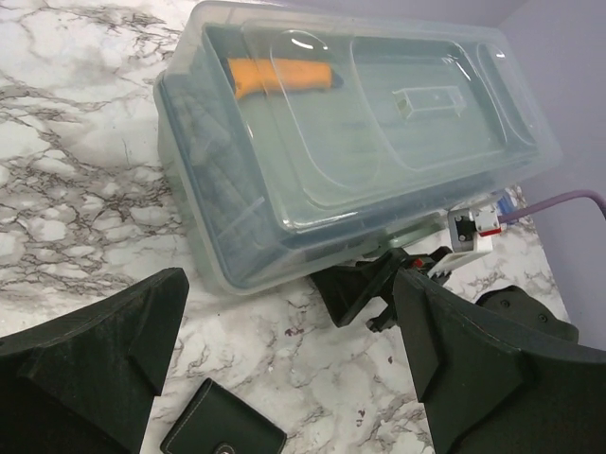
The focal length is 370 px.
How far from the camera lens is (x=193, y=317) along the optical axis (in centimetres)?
39.1

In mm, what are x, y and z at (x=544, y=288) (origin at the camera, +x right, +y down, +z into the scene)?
(457, 110, 703)

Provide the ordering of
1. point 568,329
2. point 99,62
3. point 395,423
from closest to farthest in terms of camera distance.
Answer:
point 568,329
point 99,62
point 395,423

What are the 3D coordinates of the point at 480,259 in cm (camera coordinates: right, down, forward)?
(30.1, 4.9, 63.8)

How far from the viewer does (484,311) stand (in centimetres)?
9.8

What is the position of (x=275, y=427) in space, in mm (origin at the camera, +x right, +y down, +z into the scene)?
(-33, 203, 383)

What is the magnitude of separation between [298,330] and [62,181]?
0.300 meters

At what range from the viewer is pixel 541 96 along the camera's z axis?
2.415ft

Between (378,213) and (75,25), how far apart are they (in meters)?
0.416

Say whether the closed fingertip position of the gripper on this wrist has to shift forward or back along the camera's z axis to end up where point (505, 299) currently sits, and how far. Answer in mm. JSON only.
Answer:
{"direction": "forward", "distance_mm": 133}

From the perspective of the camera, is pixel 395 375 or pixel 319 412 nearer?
pixel 319 412

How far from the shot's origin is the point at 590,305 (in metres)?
0.690

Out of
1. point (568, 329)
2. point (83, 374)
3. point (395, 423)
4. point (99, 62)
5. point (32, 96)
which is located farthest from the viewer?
point (395, 423)

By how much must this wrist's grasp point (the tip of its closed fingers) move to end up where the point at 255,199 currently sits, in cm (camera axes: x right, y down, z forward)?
(-2.9, -4.1, 10.8)

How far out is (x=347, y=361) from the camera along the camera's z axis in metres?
0.461

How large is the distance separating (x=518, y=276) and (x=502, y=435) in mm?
697

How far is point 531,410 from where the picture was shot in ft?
0.205

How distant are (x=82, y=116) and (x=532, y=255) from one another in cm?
77.1

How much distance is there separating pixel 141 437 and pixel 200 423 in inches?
10.37

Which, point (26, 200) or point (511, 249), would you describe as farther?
point (511, 249)

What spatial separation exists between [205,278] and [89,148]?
185 millimetres

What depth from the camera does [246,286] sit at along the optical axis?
12.06 inches

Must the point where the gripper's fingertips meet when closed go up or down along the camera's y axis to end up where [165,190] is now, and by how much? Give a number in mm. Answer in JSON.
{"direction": "up", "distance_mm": 65}

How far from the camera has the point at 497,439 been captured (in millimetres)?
74

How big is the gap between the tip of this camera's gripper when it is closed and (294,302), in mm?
310

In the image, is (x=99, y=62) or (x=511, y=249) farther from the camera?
(x=511, y=249)

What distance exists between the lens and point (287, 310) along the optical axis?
44.3cm
